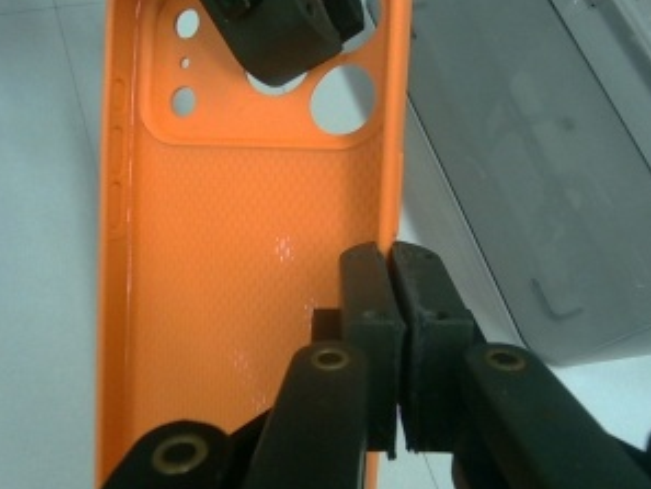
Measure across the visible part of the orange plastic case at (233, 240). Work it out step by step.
Real span ~ 5.8 cm
Endpoints: (102, 238), (391, 243)
Span in pixels = sqrt((391 - 102)**2 + (243 - 238)**2) = 289 px
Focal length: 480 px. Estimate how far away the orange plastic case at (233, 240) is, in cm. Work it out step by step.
Distance = focal length * real span / span in pixels = 480 * 5.8 / 289 = 9.6 cm
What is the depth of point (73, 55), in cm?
22.0
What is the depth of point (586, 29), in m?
0.286
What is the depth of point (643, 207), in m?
0.133
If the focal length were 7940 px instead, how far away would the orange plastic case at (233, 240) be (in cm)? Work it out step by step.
Distance = focal length * real span / span in pixels = 7940 * 5.8 / 289 = 159.3 cm
